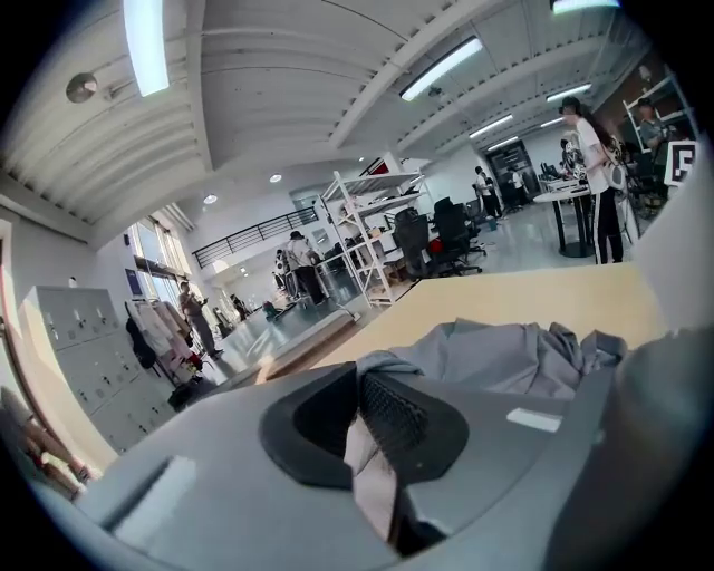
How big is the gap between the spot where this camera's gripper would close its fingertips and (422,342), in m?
0.303

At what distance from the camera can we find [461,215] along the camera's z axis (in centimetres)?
205.8

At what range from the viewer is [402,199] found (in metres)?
2.469

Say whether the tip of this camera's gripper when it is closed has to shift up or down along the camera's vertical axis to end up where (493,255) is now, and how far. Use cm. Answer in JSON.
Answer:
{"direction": "up", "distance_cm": 51.0}

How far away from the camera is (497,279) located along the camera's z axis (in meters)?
0.465

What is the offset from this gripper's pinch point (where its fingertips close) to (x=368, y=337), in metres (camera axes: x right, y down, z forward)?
(0.035, 0.122, 0.413)

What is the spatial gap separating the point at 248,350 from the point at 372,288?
238.7cm

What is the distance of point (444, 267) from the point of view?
2578 millimetres

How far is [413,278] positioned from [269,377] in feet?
6.543

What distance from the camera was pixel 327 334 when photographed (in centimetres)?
217.2

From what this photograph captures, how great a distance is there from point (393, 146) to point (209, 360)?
6.085 m

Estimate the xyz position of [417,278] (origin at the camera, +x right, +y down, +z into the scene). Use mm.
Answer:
(726, -52, 1890)

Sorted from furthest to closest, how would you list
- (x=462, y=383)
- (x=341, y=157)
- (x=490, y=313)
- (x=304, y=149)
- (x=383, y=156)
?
(x=383, y=156)
(x=341, y=157)
(x=304, y=149)
(x=490, y=313)
(x=462, y=383)

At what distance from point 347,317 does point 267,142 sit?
277.6 cm

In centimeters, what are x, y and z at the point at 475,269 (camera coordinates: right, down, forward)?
(181.4, -20.2, 221.9)

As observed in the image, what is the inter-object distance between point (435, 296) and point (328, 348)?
1.707m

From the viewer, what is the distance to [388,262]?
2.103 metres

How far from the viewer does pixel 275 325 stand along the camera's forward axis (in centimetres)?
333.7

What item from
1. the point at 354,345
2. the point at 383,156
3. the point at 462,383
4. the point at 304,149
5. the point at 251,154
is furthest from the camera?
the point at 383,156

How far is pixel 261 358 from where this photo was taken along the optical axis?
76.06 inches

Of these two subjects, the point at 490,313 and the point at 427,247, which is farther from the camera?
the point at 427,247

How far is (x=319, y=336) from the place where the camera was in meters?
2.167

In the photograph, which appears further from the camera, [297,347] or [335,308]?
[335,308]

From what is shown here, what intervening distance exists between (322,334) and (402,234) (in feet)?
5.231

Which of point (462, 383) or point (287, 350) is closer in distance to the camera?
point (462, 383)

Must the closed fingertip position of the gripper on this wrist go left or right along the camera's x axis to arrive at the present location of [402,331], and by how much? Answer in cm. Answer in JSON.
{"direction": "right", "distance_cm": 12.8}

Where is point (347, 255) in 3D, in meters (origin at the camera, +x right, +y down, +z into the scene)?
(-0.121, -0.414, 2.569)
